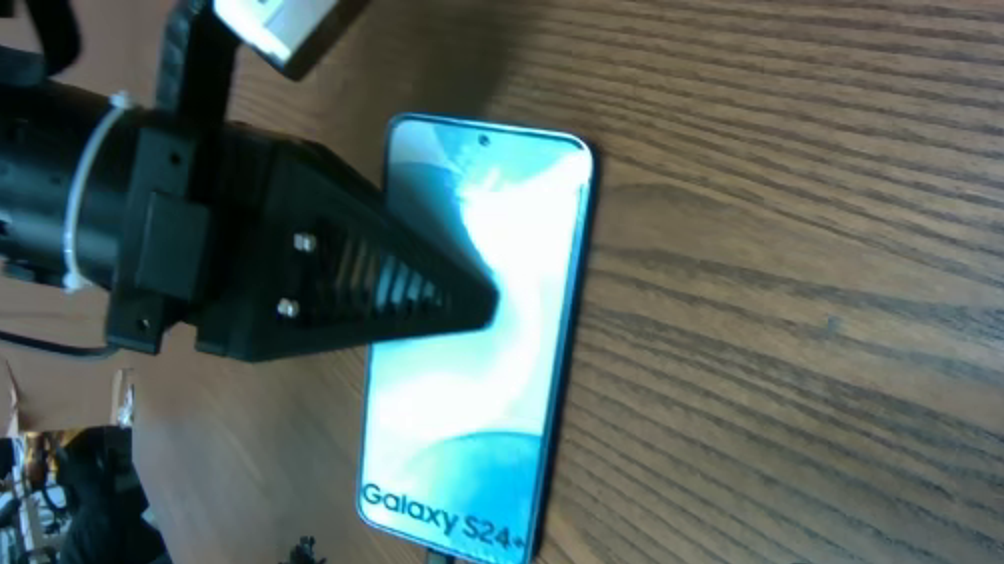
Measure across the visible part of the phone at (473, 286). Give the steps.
Physical size ≈ 16.4 cm
Edge pixels: (439, 548), (495, 124)
Size in the image = √((495 − 439)² + (548 − 124)²) = 428 px
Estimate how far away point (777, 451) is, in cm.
17.1
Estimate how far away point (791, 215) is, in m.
0.164
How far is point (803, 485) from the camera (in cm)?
16.6
